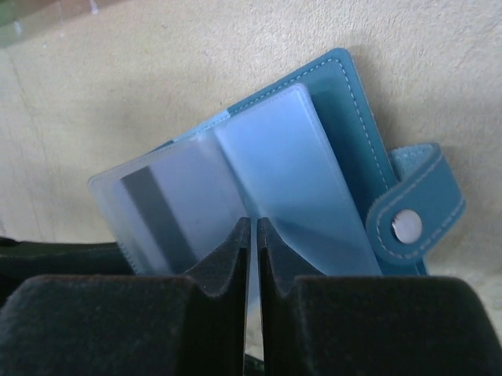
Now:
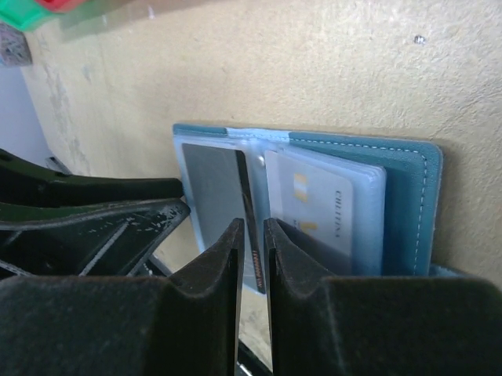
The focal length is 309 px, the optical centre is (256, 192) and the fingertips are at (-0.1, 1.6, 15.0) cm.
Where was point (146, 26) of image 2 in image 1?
[86, 24]
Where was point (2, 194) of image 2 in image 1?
out of view
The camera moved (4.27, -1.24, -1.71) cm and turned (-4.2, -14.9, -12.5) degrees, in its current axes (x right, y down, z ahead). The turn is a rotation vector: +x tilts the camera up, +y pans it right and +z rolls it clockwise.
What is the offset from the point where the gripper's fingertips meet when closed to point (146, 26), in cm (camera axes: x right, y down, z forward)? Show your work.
In image 1: (86, 24)
Lens distortion: small
Without the rotation = (86, 24) rotated by (4.2, 14.9, 12.5) degrees = (213, -14)
Parallax in x = 213 − 146 = 67 px
Pixels from centre = 213 − 256 = -43 px
Depth = (focal length × move right − pixels from centre × move ahead) / parallax = (309 × 4.27 − (-43) × (-1.71)) / 67 = (1319.43 − 73.53) / 67 = 1245.9 / 67 = 18.6 cm
Right of the camera ≈ -6.7 cm
Down from the camera ≈ -10.1 cm
Offset = (right, down, depth) − fingertips = (-6.7, -10.1, 18.6) − (-0.1, 1.6, 15.0) = (-6.6, -11.7, 3.6) cm
Between the fingers? no
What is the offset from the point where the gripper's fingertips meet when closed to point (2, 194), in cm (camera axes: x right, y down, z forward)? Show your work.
In image 1: out of view, so can't triangulate
Depth by eye ≈ 18.4 cm
Right of the camera ≈ -15.3 cm
Down from the camera ≈ 0.1 cm
Offset = (right, down, depth) − fingertips = (-15.3, 0.1, 18.4) − (-0.1, 1.6, 15.0) = (-15.2, -1.5, 3.4) cm
Between the fingers? no
